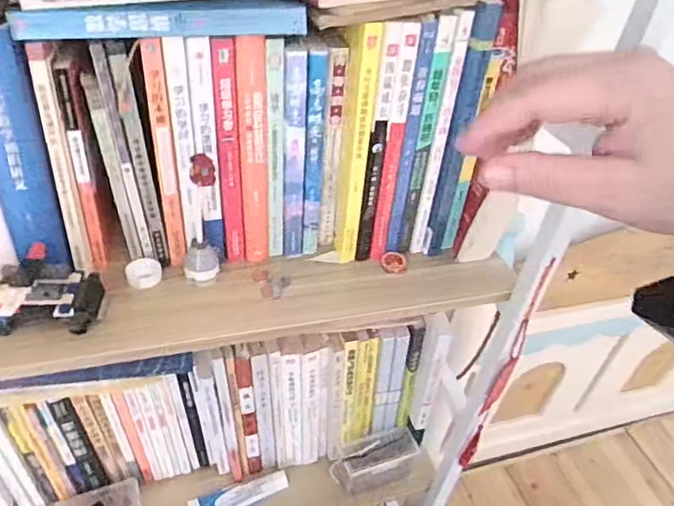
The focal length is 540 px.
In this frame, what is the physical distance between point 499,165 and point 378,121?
0.207 m

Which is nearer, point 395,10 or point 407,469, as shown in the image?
point 395,10

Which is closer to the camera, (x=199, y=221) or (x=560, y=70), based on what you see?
(x=560, y=70)

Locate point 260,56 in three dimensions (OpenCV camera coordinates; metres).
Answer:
(-0.059, -0.152, 0.421)

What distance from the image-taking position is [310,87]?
448 mm

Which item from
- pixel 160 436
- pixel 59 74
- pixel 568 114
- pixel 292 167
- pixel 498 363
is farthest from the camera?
pixel 160 436

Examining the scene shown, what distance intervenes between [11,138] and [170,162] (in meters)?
0.114

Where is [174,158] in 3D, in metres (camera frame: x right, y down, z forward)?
(-0.135, -0.079, 0.451)

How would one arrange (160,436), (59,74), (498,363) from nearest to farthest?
(59,74), (498,363), (160,436)

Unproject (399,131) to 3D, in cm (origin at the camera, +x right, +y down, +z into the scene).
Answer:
(5.5, -10.7, 47.4)

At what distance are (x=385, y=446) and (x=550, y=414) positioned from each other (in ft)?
1.885

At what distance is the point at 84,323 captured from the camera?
42.2cm

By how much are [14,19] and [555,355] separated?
39.34 inches

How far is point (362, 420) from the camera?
2.381 feet

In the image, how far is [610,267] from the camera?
31.45 inches

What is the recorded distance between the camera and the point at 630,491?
115.9 centimetres

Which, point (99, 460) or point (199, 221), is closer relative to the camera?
point (199, 221)

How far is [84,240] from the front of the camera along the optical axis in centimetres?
47.0

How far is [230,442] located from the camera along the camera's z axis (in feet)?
2.230

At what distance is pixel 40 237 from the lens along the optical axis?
434 millimetres

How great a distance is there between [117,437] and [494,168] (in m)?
0.573

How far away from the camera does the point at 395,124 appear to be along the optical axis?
0.469m

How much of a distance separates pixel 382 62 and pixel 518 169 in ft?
0.667
